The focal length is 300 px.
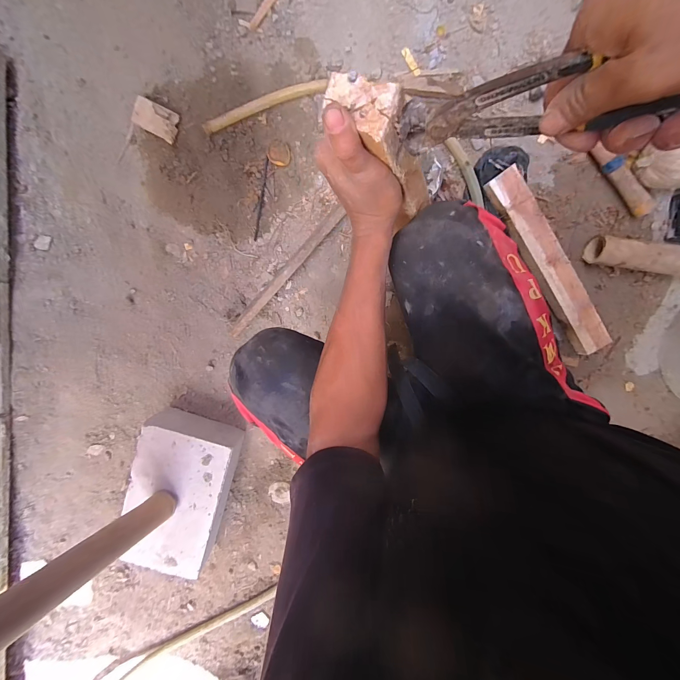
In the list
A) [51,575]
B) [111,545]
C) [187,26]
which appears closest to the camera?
[51,575]

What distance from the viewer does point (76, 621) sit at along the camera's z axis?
2.604ft

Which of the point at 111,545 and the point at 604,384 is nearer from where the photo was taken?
the point at 111,545

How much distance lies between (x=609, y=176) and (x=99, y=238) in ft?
3.59

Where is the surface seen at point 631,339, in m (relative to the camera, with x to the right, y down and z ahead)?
(0.618, -0.001, 0.640)

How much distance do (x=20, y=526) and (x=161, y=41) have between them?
117.3 cm

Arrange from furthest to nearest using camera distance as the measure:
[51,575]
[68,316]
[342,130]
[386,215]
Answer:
1. [68,316]
2. [51,575]
3. [386,215]
4. [342,130]

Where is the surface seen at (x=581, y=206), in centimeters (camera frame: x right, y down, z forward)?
(50.0, -27.5, 62.5)

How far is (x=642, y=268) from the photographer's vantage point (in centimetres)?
59.1

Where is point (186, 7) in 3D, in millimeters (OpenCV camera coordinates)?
(-311, -674, 612)

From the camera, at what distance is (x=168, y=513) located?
61.5 centimetres

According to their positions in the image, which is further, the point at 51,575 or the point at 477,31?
the point at 477,31

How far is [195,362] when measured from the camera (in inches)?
28.25

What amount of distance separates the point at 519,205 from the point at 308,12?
566mm

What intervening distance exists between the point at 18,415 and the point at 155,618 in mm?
628

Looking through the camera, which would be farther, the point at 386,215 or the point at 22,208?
the point at 22,208

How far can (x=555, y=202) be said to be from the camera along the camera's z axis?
62.8 cm

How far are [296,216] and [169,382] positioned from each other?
0.49 m

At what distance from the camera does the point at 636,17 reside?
4.92 inches

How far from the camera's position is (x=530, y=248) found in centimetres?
60.2

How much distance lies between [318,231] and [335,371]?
0.44 m

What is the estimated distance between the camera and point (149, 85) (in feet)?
2.08

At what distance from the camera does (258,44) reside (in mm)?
618
